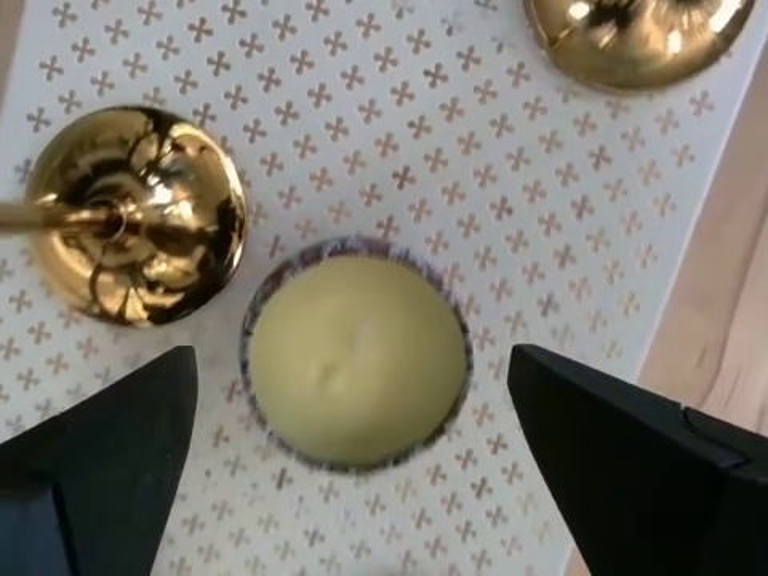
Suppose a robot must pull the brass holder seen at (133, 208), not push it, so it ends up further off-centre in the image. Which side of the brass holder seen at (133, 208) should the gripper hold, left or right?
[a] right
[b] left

[b]

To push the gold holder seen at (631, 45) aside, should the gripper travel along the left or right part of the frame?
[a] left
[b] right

[b]

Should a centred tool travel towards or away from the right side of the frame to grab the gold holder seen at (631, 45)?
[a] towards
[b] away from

[a]

